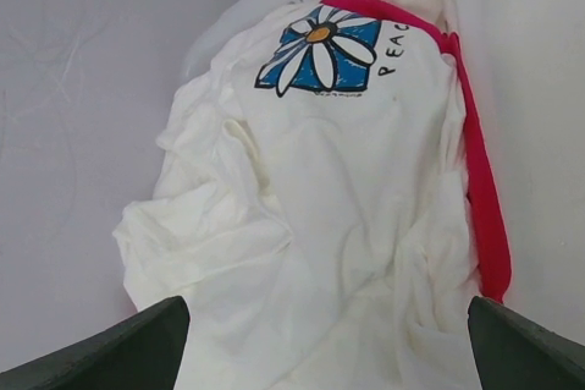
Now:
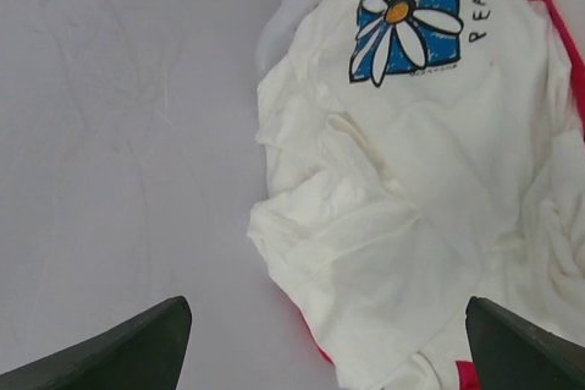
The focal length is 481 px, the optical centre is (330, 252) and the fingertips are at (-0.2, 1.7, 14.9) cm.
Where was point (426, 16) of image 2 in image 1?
[344, 43]
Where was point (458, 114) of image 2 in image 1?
[351, 140]
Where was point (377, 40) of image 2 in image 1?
[292, 55]
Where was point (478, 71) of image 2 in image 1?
[380, 104]
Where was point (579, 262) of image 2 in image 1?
[437, 313]
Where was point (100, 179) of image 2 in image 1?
out of view
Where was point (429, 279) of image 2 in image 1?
[285, 314]
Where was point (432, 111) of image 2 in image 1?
[327, 131]
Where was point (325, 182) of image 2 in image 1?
[210, 195]
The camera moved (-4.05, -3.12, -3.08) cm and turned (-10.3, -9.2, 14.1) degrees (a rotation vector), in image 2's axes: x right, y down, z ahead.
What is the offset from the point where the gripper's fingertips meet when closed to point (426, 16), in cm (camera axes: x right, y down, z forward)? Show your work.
Same point in image 1: (344, 43)
Lens distortion: small
Without the rotation = (344, 43) rotated by (10.3, 9.2, -14.1) degrees = (358, -78)
Disparity in y = -78 - 16 = -94 px
Pixels from centre = -78 - 252 = -330 px
Depth = (focal length * move down - pixels from centre * move ahead) / disparity = (481 * (-3.12) - (-330) * (-3.08)) / (-94) = (-1500.72 - 1016.4) / (-94) = -2517.12 / (-94) = 26.8 cm
Right of the camera = (x - centre x) * depth / focal length = (426 - 330) * 26.8 / 481 = 5.3 cm
Down from the camera = (y - centre y) * depth / focal length = (16 - 252) * 26.8 / 481 = -13.1 cm
From the fingertips = (right, down, depth) - fingertips = (5.3, -13.1, 26.8) - (-0.2, 1.7, 14.9) = (5.5, -14.8, 11.9) cm
Would the fingertips close on that exact spot? no
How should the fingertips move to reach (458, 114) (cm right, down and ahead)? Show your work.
Same point in image 1: (351, 140)
Lens distortion: small
Without the rotation = (351, 140) rotated by (10.3, 9.2, -14.1) degrees = (391, 30)
Disparity in y = 30 - 114 = -84 px
Pixels from centre = 30 - 252 = -222 px
Depth = (focal length * move down - pixels from centre * move ahead) / disparity = (481 * (-3.12) - (-222) * (-3.08)) / (-84) = (-1500.72 - 683.76) / (-84) = -2184.48 / (-84) = 26.0 cm
Right of the camera = (x - centre x) * depth / focal length = (458 - 330) * 26.0 / 481 = 6.9 cm
Down from the camera = (y - centre y) * depth / focal length = (114 - 252) * 26.0 / 481 = -7.5 cm
From the fingertips = (right, down, depth) - fingertips = (6.9, -7.5, 26.0) - (-0.2, 1.7, 14.9) = (7.1, -9.2, 11.1) cm
Would the fingertips close on that exact spot? no
